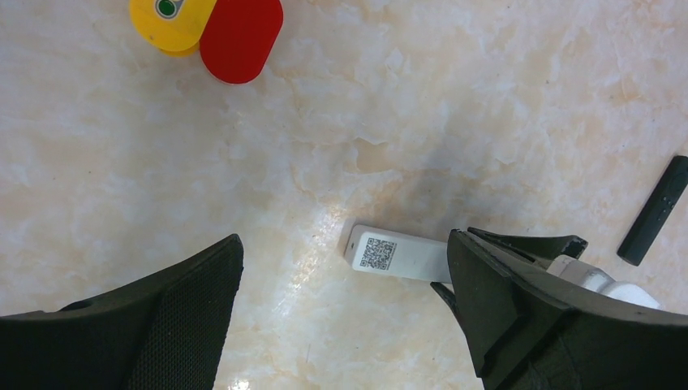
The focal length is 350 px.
At what distance from the camera does the point at <457, 344> appear, in inches?
approx. 15.3 inches
please estimate depth for the point at <120, 338>
(in inches)
approx. 2.6 inches
Verify: the point at <400, 97> has smaller depth from the camera than the point at <490, 197>. (Y/N)
Y
The point at <444, 275> is further than the point at <470, 331> by how much, in inches?
approx. 8.0 inches
Please compute the straight-line distance between the point at <591, 17> and the point at <470, 331>. (in inches)
approx. 14.8 inches
Camera-to-point at <591, 17> range, in inches?
approx. 13.7 inches
Not the pixel distance, the real one: how far is the point at <490, 197> from the point at <444, 275>, in inches?
approx. 3.7 inches
I'm wondering how far the point at <400, 97> is from the point at <120, 338>. (in inches)
approx. 10.5 inches
